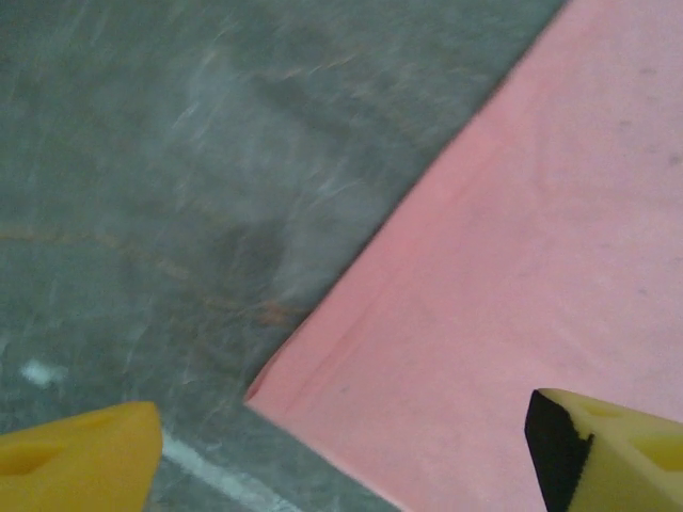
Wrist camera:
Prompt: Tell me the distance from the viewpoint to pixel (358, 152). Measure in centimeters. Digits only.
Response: 17.9

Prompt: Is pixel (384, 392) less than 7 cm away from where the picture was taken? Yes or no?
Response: no

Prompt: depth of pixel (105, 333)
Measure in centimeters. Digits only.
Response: 16.0

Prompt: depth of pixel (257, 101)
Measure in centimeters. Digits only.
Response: 17.0

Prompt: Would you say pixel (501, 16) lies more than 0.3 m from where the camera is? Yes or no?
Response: no

